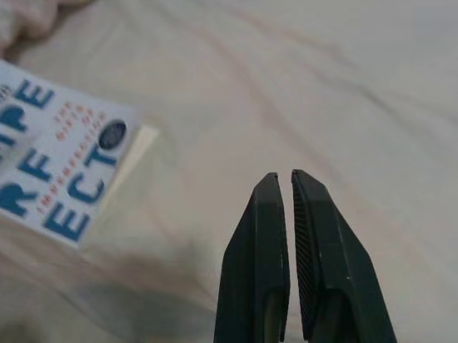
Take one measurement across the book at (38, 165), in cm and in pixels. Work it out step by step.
Physical size ≈ 14.8 cm
Edges: (17, 222), (67, 88)
Apparent size = √((67 - 17)² + (222 - 88)²) = 143 px
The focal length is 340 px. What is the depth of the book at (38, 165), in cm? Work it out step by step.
Distance from the camera = focal length · physical size / apparent size = 340 · 14.8 / 143 = 35.2 cm
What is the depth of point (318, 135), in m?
0.384
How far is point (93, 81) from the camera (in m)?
0.417
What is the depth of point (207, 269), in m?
0.294
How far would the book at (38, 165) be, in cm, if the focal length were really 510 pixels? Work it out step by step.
Distance from the camera = focal length · physical size / apparent size = 510 · 14.8 / 143 = 52.8 cm
